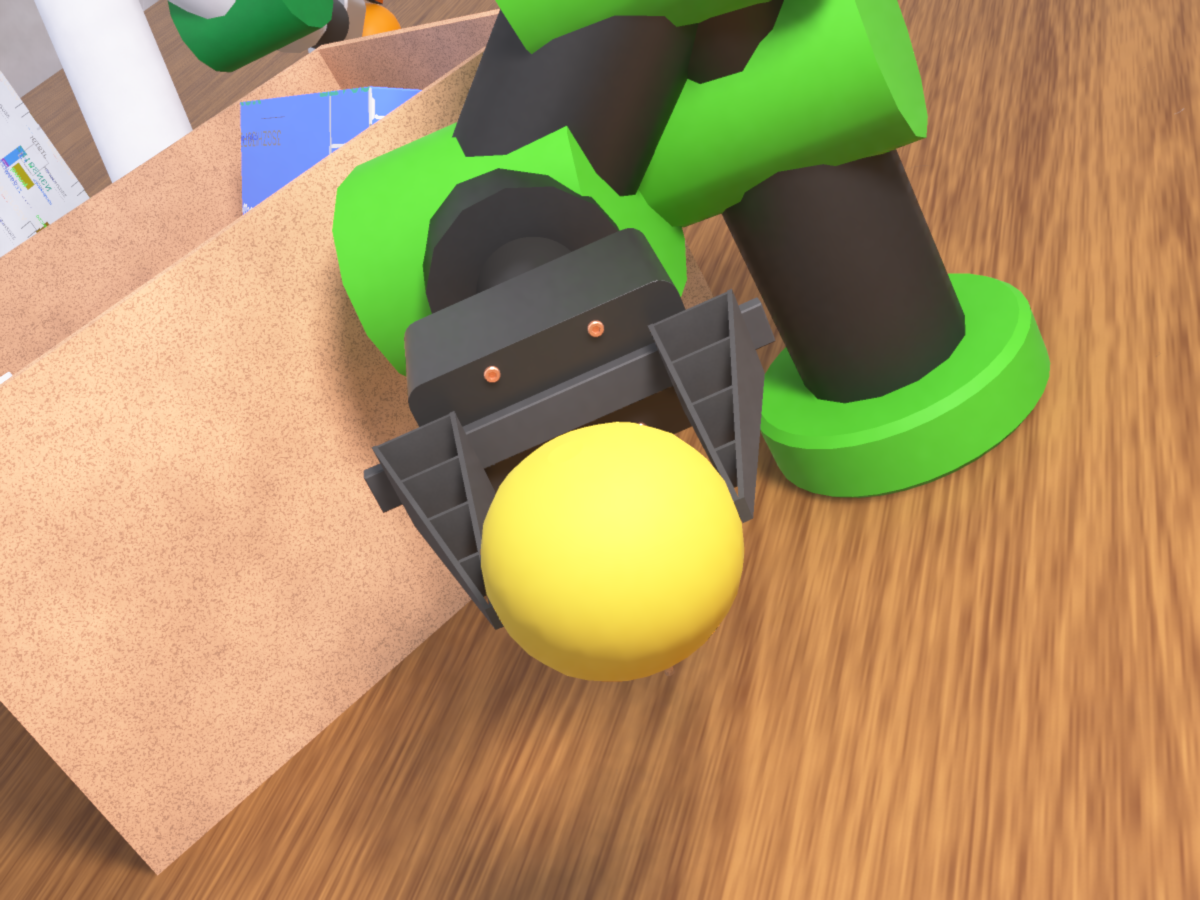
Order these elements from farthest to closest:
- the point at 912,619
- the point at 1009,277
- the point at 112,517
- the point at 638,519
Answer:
the point at 1009,277, the point at 112,517, the point at 912,619, the point at 638,519

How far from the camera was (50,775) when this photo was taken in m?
0.790

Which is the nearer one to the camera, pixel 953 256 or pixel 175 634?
pixel 175 634

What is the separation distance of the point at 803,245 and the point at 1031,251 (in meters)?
0.206

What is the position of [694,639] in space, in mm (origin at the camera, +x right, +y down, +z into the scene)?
(22, 44, 334)

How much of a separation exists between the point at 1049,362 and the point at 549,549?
39.6 cm

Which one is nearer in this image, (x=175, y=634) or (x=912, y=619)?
(x=912, y=619)

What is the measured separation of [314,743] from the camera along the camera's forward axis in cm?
69.0

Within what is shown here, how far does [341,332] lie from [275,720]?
185mm

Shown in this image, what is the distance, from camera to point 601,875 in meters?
0.526

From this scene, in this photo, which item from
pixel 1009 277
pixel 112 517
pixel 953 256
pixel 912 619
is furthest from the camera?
pixel 953 256

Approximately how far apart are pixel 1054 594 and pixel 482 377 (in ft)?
0.777

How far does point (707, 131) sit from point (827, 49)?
5.6 centimetres

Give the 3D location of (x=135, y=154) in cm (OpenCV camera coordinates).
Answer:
(-32.2, -20.5, 100.6)

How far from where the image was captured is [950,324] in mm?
635

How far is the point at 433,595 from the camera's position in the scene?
0.719 metres

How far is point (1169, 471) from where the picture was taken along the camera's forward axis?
560mm

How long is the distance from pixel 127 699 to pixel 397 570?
138 millimetres

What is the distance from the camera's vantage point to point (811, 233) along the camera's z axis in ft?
1.960

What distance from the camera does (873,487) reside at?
63.1 cm

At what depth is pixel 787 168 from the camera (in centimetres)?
58.3

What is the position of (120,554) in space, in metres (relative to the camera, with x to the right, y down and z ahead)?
(-0.208, 0.045, 0.630)
